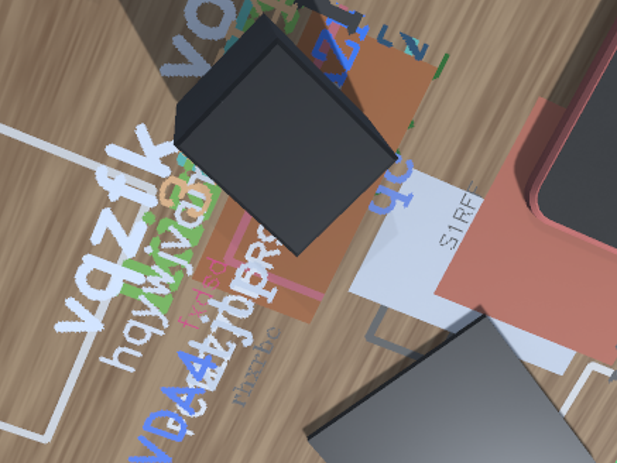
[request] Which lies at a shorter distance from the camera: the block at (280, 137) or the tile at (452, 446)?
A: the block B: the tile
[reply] A
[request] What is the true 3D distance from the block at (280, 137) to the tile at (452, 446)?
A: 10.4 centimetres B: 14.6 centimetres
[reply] B
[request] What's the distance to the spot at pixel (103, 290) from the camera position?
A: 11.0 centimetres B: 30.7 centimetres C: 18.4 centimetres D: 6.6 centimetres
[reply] B
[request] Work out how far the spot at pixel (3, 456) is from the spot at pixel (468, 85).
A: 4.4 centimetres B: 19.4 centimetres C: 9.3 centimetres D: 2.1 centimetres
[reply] B
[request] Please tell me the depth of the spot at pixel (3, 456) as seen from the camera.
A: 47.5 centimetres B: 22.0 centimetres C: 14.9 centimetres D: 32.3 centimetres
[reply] D
